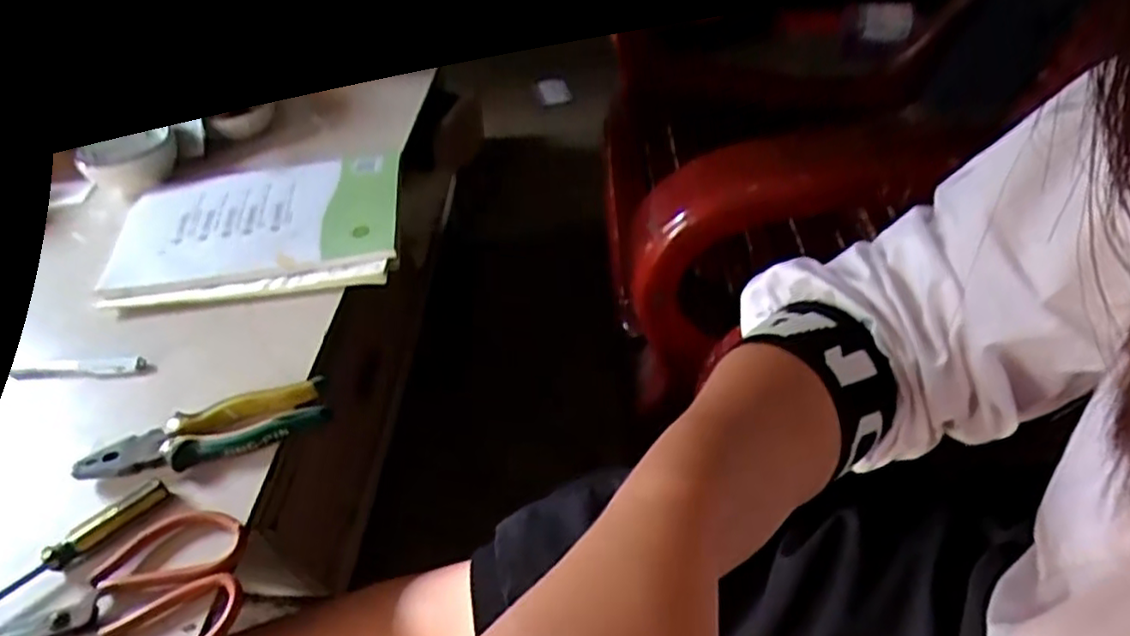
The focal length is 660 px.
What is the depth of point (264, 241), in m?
0.716
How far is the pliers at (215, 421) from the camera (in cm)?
52.6
